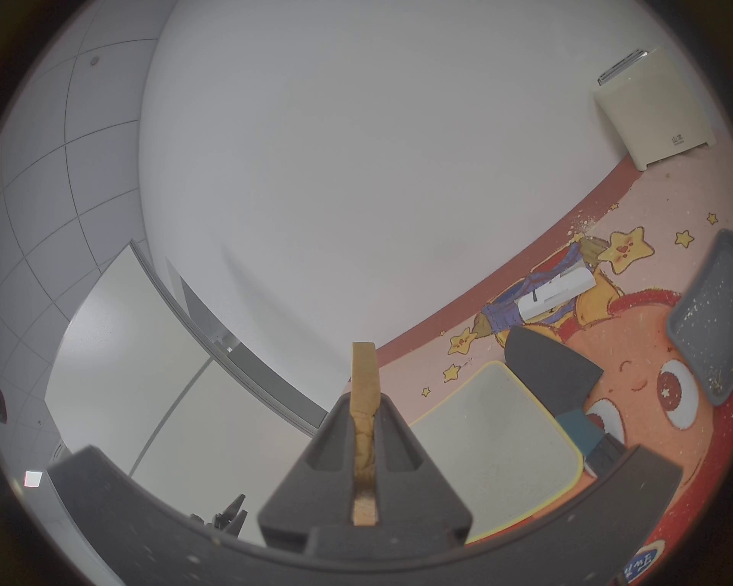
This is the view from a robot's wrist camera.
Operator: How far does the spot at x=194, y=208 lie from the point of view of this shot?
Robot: 73.2 centimetres
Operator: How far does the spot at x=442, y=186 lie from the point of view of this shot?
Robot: 36.8 centimetres
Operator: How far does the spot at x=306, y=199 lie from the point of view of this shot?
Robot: 50.4 centimetres
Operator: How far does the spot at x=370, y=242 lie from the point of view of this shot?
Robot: 50.3 centimetres
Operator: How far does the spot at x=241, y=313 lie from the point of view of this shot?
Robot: 104.5 centimetres
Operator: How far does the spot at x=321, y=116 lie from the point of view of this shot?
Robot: 36.7 centimetres
